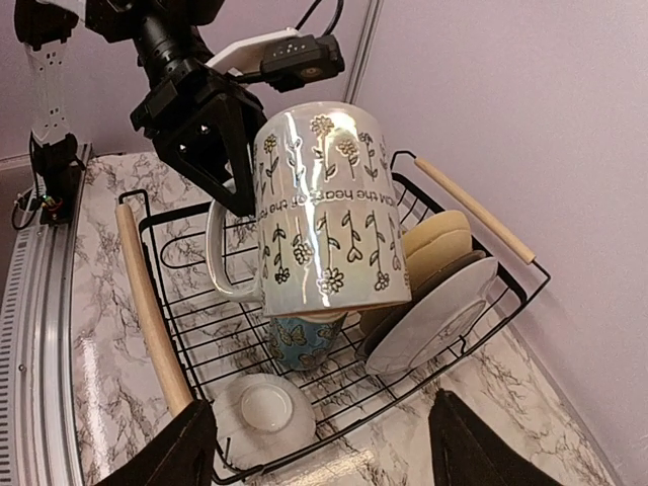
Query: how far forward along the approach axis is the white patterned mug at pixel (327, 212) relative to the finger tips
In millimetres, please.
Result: 101 millimetres along the approach axis.
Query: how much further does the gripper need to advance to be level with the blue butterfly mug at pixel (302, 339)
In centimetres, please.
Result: About 22 centimetres.
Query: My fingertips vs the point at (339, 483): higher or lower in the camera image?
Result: In the camera image, the fingertips appear higher than the point at (339, 483).
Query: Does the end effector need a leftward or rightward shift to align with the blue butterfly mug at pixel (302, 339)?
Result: Easy: left.
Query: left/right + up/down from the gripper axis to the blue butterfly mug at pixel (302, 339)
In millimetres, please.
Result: Move 17 millimetres left and 176 millimetres down.
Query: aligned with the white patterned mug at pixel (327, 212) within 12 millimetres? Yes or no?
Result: No
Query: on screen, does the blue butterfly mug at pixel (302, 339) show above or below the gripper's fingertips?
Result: The blue butterfly mug at pixel (302, 339) appears above the gripper's fingertips in the image.
